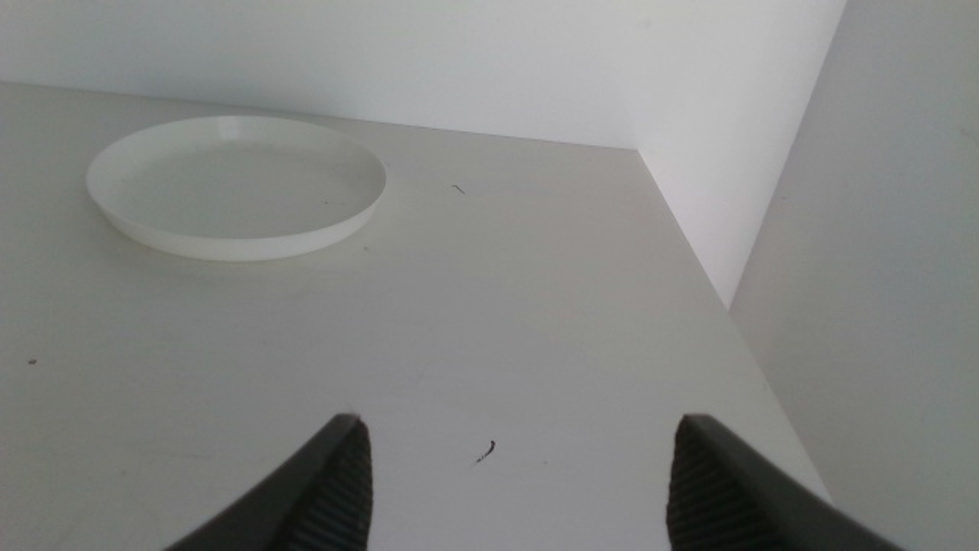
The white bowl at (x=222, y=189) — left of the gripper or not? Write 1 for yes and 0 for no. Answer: 1
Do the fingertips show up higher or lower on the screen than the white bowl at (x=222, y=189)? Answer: lower
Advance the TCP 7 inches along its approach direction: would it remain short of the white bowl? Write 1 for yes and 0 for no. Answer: 1
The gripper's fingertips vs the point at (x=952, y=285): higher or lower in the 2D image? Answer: lower
